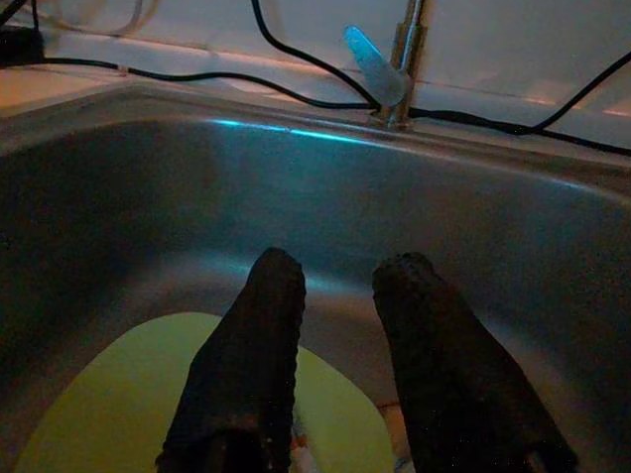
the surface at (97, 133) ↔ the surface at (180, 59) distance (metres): 0.17
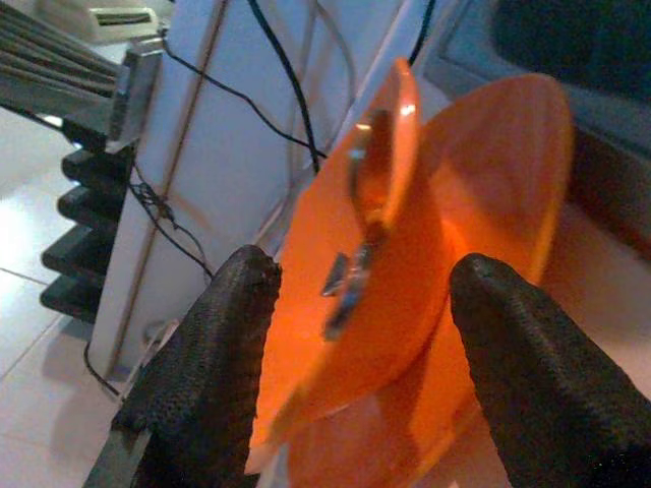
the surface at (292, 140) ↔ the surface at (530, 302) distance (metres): 0.40
